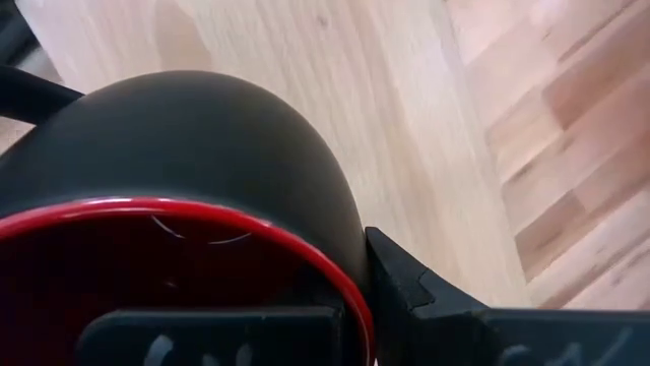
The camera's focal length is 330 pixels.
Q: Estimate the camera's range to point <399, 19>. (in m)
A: 0.17 metres.
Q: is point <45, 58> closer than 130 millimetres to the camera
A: No.
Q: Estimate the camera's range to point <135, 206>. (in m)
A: 0.05 metres.
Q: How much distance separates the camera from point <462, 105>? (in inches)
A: 7 inches.
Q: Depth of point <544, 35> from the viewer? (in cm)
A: 23 centimetres.
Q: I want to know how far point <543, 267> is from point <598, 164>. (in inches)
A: 4 inches.
